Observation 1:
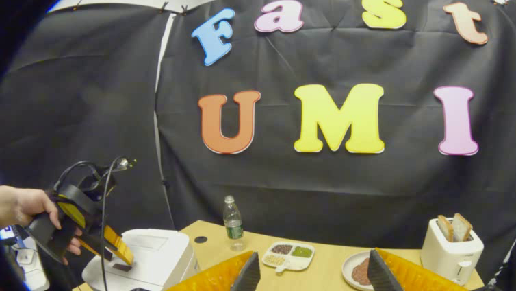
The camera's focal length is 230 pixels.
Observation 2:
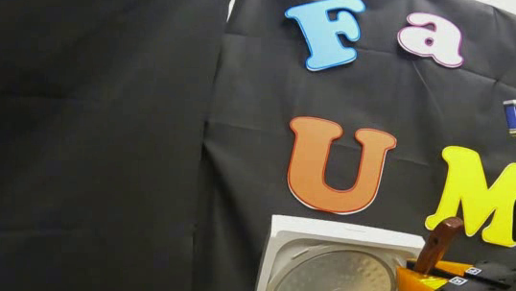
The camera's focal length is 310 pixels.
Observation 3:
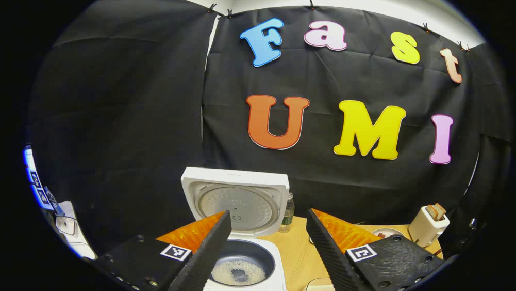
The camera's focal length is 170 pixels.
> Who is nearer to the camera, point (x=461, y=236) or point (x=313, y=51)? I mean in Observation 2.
point (x=461, y=236)
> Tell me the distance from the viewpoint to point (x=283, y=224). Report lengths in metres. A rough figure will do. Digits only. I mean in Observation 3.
0.56
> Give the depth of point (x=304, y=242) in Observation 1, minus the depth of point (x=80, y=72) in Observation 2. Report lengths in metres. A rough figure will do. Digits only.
0.12
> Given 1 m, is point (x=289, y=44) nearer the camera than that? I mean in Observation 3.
Yep.
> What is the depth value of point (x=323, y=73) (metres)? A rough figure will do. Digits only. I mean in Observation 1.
0.84
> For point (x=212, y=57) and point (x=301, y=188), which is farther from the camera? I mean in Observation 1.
point (x=212, y=57)
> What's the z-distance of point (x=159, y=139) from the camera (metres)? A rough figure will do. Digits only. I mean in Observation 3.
0.69
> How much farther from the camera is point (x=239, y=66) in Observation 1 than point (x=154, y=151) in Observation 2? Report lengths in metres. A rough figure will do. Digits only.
0.20
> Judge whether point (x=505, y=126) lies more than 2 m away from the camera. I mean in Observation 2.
Nope.
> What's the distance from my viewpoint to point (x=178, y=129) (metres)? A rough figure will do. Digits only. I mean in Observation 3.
0.77
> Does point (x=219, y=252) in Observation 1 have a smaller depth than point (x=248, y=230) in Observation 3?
Nope.
